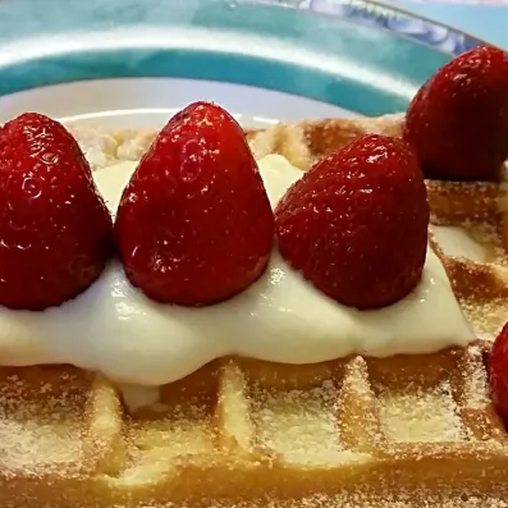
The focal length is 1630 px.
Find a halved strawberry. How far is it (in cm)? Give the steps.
Location: (195, 213)
Endpoints: (187, 305), (205, 103)
Apparent span = sqrt((205 - 187)**2 + (305 - 103)**2) = 203 px
Physical span ~ 3.7 cm
Distance from the camera = focal length * physical span / apparent span = 1630 * 3.7 / 203 = 29.7 cm
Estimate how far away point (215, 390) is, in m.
0.306
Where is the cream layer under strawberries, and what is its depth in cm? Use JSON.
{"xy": [198, 332], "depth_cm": 30.1}
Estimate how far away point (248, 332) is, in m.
0.304
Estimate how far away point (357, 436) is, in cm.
29.9
